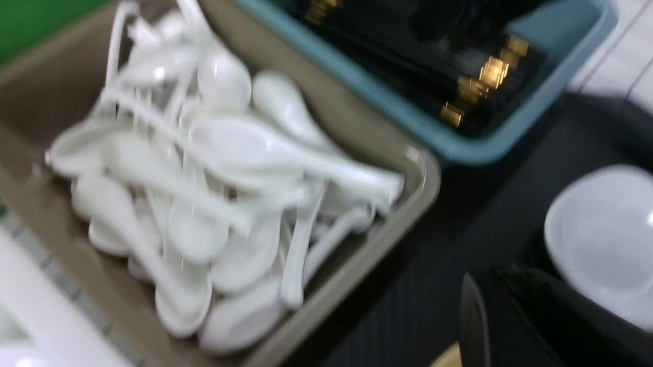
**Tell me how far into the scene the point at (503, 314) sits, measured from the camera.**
92 millimeters.

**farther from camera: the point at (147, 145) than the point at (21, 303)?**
Yes.

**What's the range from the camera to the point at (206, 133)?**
352 millimeters.

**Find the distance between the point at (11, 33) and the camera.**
362 millimeters.

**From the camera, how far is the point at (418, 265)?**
382 millimeters.

